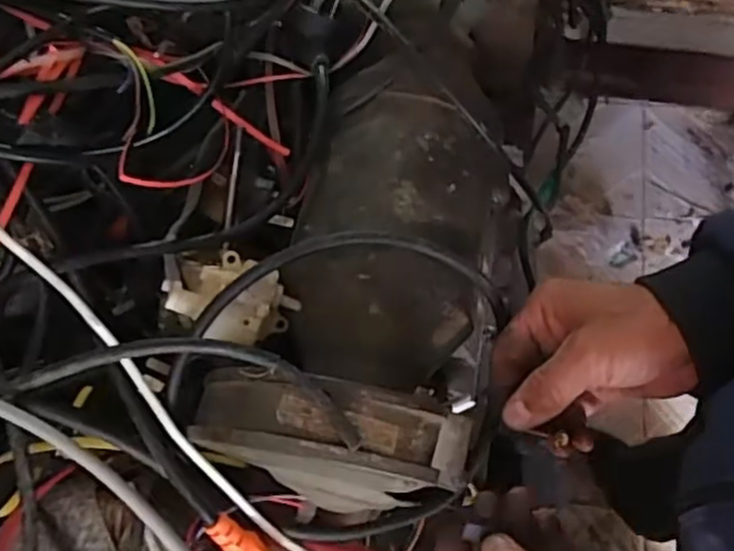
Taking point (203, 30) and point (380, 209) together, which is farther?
point (203, 30)

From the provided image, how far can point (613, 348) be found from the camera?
1.180ft

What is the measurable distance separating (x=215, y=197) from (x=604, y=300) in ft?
0.941

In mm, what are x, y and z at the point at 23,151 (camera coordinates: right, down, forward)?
(-177, -65, 364)

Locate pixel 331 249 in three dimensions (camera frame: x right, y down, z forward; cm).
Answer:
(-1.9, -1.6, 39.4)

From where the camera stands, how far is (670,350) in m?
0.354

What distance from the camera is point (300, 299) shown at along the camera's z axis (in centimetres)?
42.5

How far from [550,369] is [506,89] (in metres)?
0.298

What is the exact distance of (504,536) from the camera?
0.362 metres

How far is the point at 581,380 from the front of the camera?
0.371 meters

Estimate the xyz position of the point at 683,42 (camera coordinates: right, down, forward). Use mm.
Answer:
(358, -264, 768)

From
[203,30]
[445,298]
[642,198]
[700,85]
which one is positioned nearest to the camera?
[445,298]

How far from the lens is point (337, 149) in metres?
0.443

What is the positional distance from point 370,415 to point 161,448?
0.420ft

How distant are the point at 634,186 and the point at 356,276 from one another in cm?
137.2

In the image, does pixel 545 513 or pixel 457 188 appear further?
pixel 457 188

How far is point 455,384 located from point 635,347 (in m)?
0.215

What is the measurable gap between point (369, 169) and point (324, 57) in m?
0.098

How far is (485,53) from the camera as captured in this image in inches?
21.28

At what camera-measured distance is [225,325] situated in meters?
0.399

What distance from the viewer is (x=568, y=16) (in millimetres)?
736

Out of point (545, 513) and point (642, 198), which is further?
point (642, 198)

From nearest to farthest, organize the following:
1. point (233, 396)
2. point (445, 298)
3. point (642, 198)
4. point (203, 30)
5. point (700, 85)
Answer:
point (233, 396), point (445, 298), point (203, 30), point (700, 85), point (642, 198)
